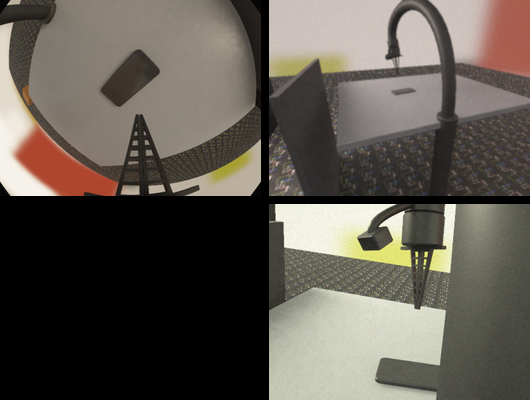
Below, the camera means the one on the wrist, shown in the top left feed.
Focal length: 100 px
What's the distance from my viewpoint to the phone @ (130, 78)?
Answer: 222mm
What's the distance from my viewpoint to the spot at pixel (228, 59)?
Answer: 141mm
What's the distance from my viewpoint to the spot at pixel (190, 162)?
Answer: 1618mm
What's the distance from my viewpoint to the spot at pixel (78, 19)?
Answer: 173mm
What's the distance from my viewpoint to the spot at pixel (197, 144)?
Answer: 295mm
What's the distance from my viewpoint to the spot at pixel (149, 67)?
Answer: 200mm
